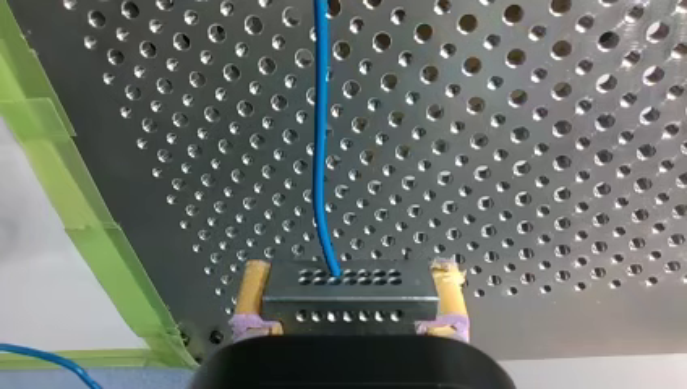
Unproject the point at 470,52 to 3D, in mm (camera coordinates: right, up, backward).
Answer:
(60, 74, -234)

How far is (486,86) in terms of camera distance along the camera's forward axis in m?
0.242

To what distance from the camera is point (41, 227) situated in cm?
33.9

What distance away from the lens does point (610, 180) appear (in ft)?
0.857

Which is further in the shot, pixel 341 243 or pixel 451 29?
pixel 341 243

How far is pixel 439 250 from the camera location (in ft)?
0.997

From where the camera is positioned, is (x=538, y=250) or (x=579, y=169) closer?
(x=579, y=169)

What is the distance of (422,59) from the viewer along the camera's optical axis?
0.783 feet

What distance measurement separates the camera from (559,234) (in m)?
0.285

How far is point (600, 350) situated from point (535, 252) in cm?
9.8

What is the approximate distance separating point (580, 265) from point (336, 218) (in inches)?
5.93

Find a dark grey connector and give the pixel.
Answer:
[349,299]

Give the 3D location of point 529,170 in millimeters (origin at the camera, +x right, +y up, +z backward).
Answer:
(99, 20, -265)

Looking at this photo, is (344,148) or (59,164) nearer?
(344,148)

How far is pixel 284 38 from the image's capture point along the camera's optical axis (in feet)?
0.791

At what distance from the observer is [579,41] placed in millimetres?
224

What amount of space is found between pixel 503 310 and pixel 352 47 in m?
0.196

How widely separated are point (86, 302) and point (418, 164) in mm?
281
